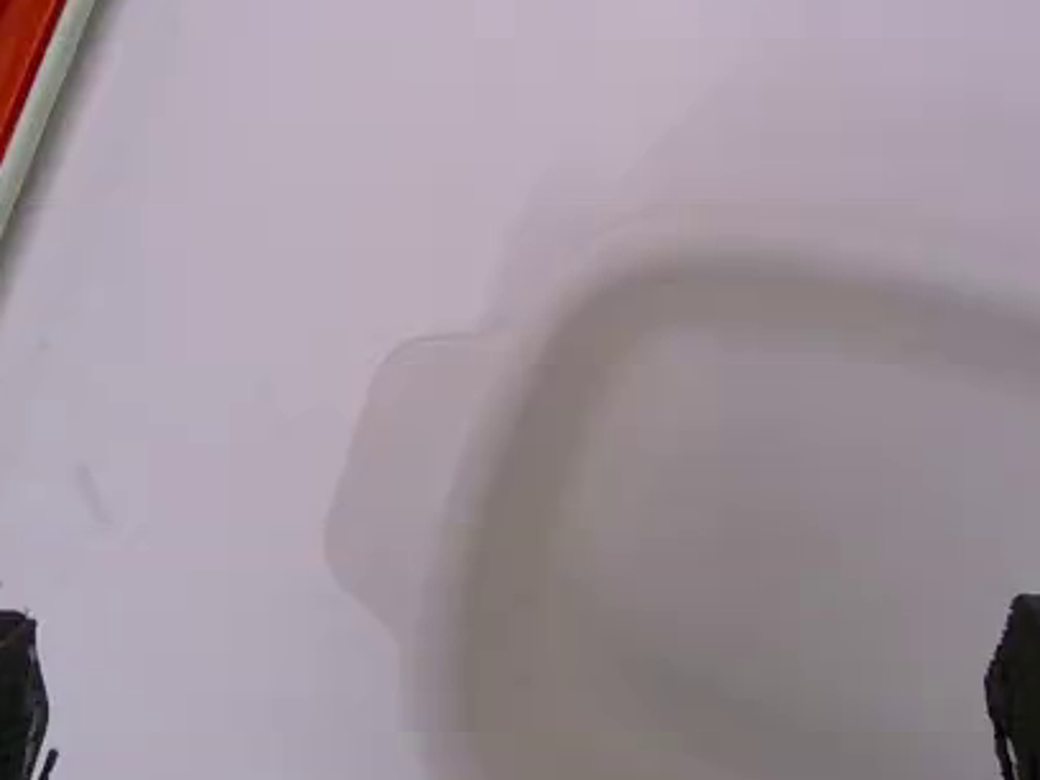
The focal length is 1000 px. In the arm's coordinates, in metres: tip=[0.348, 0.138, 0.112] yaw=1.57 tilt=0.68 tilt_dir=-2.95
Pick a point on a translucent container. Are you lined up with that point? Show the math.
Translucent container: at (845, 516)
Where the gripper would land if it went straight down: (623, 569)
Offset right in the picture ≈ 0.051 m
Offset up in the picture ≈ 0.012 m
Picture right, in the arm's axes = (cos(yaw), sin(yaw)) = (cos(1.57), sin(1.57)) = (0.001, 1.000)
Picture up, in the arm's axes = (-sin(yaw), cos(yaw)) = (-1.000, 0.001)
Move = offset right × picture right + offset up × picture up = 0.051 × (0.001, 1.000) + 0.012 × (-1.000, 0.001) = (-0.012, 0.051) m
Target = tip + move = (0.348, 0.138) + (-0.012, 0.051) = (0.336, 0.189) m
Length of the move = √((-0.012)² + 0.051²) = 0.052 m
Lined up (within 0.02 m)? 0.052 ≥ 0.02, so no
